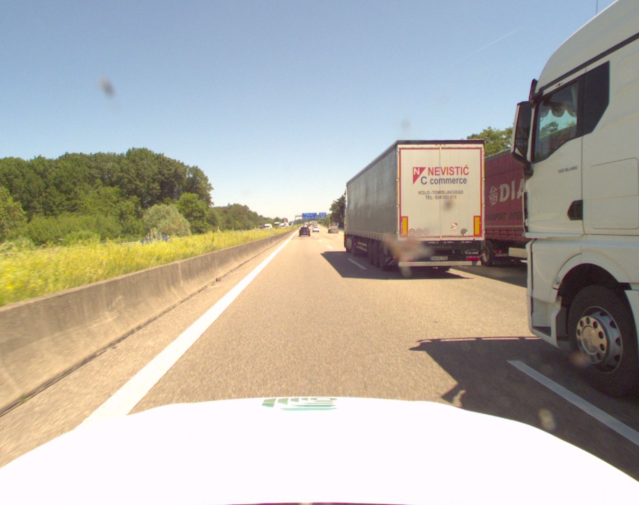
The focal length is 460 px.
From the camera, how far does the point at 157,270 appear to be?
8.76 meters

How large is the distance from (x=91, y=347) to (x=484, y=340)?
5.12 metres

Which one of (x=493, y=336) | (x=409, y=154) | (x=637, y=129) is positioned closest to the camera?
(x=637, y=129)

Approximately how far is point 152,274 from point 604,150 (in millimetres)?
7208

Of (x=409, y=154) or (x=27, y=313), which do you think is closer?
(x=27, y=313)

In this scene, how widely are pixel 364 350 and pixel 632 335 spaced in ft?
9.43

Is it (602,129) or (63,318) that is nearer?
(602,129)

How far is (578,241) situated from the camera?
460 centimetres

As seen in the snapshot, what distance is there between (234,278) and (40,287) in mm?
9561

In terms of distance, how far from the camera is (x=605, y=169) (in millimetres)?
4139

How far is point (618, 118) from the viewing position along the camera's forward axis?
13.6 ft

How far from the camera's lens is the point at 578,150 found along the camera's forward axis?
14.1 feet

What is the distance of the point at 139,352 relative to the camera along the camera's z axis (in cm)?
587

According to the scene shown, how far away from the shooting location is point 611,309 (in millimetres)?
4121

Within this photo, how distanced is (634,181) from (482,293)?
7536mm

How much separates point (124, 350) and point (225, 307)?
333 centimetres

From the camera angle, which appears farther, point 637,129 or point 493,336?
point 493,336

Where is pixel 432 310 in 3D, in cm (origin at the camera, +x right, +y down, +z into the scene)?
(206, 106, 882)

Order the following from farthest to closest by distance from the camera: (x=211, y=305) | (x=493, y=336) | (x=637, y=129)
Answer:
(x=211, y=305), (x=493, y=336), (x=637, y=129)

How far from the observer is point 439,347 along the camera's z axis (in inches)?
242

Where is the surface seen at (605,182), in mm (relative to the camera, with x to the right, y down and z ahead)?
(2467, -613, 4141)

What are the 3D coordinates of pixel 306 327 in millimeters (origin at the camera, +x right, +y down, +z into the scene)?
(-239, 1163, 7374)

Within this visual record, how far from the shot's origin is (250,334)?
6925 mm
